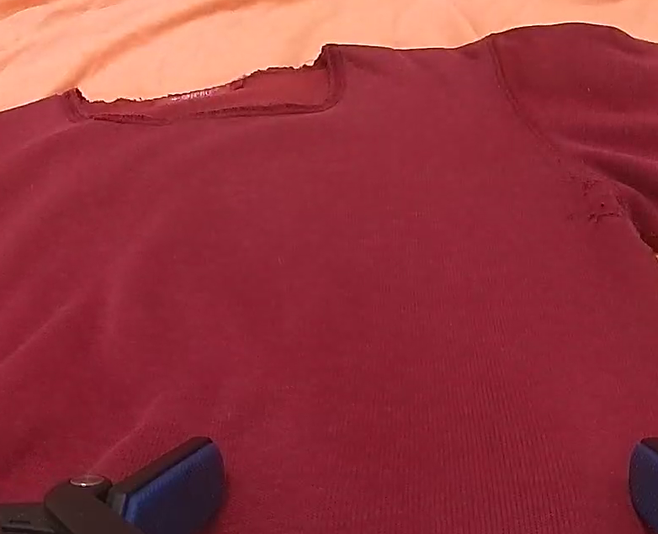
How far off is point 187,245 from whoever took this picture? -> Roughly 23.7 cm.
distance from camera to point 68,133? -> That's 32.3 cm.
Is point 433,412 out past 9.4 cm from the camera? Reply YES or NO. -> YES
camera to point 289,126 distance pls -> Estimated at 31.9 cm.
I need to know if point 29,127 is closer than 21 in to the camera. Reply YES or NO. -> YES
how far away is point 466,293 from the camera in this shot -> Maybe 20.8 cm.
